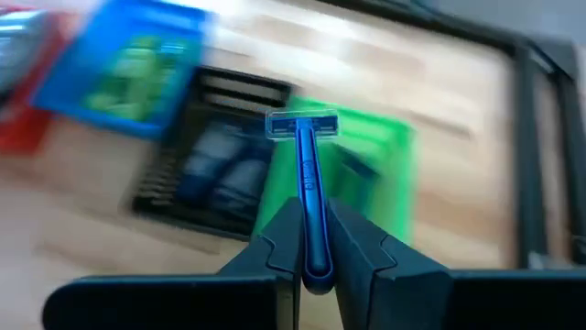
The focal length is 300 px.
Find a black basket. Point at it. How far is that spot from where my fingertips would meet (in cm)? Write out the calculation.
Where the fingertips would meet: pixel (320, 215), depth ≈ 10.9 cm
Black basket: pixel (231, 97), depth ≈ 32.0 cm
Ahead = object depth − fingertip depth = 32.0 − 10.9 = 21.1 cm
Right of the fingertips ≈ -7.5 cm
Down from the fingertips ≈ -9.0 cm
Total distance = √(ahead² + right² + down²) = √(21.1² + (-7.5)² + (-9.0)²) = 24.1 cm
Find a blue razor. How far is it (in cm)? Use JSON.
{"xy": [306, 127], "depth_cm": 15.1}
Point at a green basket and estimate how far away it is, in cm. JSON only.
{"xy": [375, 137], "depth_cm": 30.0}
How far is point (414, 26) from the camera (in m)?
0.41
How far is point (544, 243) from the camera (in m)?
0.29
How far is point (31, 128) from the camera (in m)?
0.28
